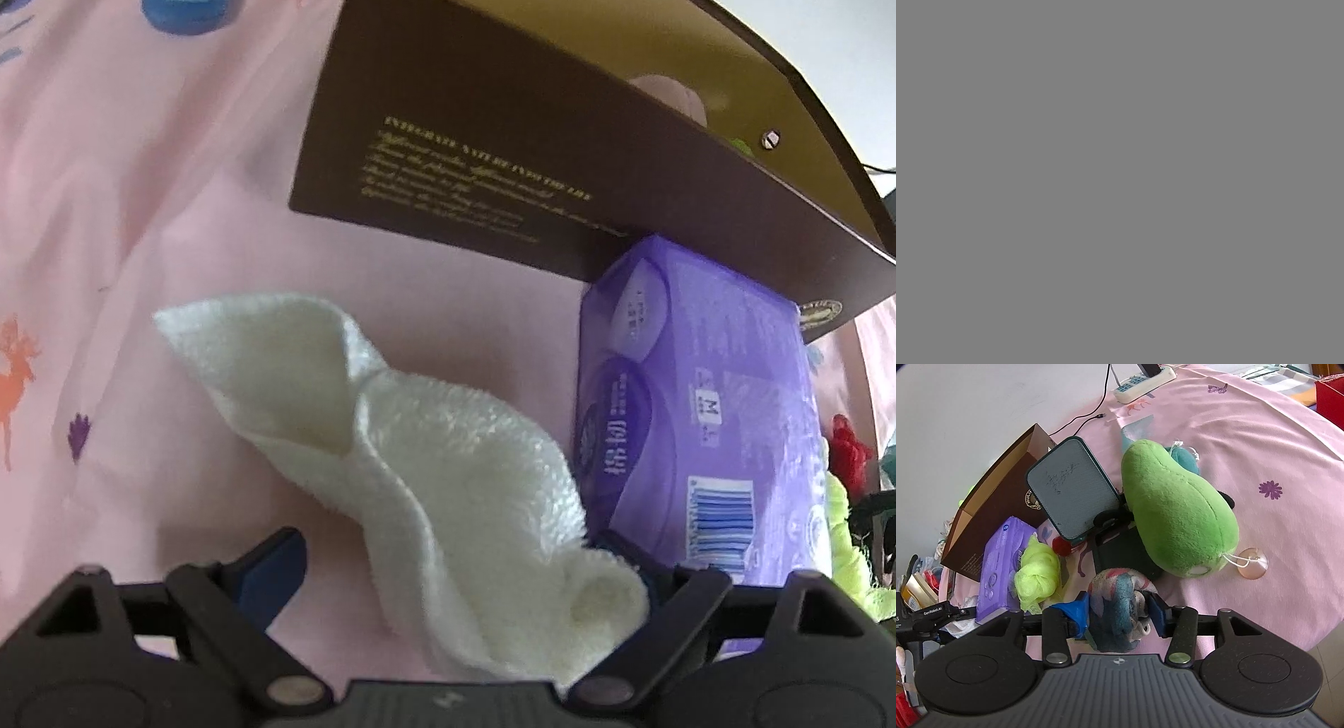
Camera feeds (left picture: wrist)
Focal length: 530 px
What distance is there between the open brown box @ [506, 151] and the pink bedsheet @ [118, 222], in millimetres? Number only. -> 172
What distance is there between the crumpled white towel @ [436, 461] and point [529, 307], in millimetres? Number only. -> 120
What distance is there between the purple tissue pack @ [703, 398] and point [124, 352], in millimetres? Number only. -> 198
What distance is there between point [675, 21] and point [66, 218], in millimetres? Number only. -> 388
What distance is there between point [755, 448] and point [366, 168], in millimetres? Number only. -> 168
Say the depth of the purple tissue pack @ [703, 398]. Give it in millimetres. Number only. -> 164
